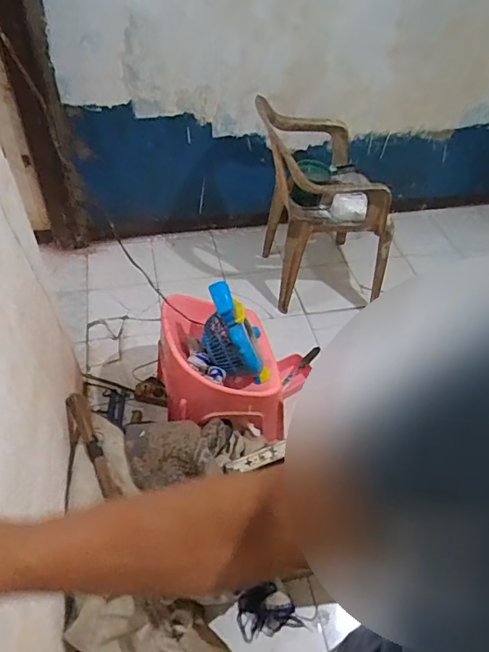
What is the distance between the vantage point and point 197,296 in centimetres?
193.3

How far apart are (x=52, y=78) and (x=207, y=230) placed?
0.824 meters

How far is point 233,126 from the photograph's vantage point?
1812 mm

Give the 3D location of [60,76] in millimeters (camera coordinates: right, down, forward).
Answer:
(-602, -813, 1532)

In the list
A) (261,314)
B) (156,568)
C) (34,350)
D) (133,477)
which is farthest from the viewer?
(261,314)

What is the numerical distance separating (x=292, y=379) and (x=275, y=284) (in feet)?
1.683

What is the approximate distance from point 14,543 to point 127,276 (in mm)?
1662

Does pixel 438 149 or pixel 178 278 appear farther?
pixel 438 149

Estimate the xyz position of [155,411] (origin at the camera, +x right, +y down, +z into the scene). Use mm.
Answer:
(-307, 295, 1617)

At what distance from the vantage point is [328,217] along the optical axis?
1.693m

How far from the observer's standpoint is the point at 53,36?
57.02 inches

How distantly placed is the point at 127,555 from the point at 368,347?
1659mm

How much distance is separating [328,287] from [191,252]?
60.7 cm

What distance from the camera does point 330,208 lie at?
1656 mm

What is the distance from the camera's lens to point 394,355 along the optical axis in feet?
6.329

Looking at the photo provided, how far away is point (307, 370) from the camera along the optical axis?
64.65 inches

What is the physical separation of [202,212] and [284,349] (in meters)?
0.730

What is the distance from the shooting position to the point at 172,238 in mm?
2064

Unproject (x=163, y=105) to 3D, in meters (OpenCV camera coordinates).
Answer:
(-0.284, -0.777, 1.652)

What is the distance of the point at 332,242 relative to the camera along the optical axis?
202.3cm

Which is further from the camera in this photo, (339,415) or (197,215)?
(197,215)

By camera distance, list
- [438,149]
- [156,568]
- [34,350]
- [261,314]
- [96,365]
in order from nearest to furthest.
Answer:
1. [156,568]
2. [34,350]
3. [96,365]
4. [261,314]
5. [438,149]

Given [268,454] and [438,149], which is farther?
[438,149]
